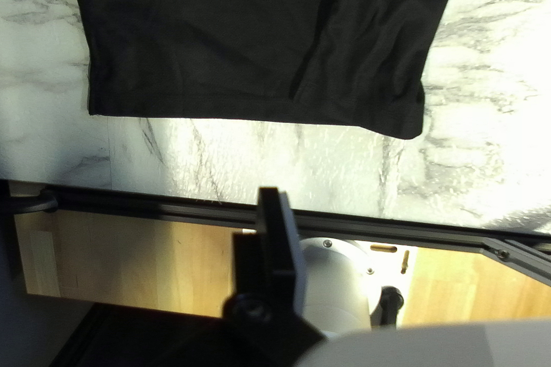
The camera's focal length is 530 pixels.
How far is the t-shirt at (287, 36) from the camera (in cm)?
50.1
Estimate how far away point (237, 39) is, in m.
0.504
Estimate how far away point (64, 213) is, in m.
0.637
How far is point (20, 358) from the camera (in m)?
0.778
